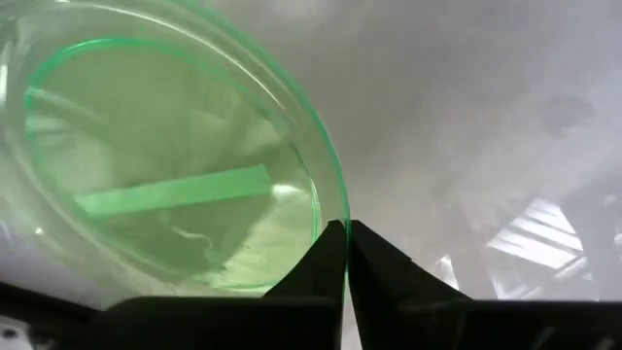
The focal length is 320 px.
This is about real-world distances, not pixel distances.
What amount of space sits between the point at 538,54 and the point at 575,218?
2.98 inches

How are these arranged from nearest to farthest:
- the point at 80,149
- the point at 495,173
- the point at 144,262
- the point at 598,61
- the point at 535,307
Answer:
the point at 535,307, the point at 598,61, the point at 495,173, the point at 80,149, the point at 144,262

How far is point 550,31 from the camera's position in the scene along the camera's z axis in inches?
3.36

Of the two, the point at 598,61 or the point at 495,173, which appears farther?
the point at 495,173

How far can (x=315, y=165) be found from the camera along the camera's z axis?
0.427ft

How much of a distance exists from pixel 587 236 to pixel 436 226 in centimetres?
6.3

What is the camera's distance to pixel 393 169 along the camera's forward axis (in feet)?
0.392

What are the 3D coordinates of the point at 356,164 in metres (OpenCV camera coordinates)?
(0.016, -0.005, 0.119)

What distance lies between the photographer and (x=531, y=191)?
0.393ft

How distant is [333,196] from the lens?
0.446 feet

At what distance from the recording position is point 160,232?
0.530ft

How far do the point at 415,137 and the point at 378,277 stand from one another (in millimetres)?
59

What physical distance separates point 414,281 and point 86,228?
178 mm

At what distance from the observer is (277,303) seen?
35mm

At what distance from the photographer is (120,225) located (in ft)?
0.533

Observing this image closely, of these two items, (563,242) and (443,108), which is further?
(563,242)

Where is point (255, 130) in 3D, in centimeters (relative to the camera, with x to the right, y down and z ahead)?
(-2.3, -1.9, 12.4)

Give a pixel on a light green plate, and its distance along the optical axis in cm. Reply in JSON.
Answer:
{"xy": [166, 185], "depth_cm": 14.3}
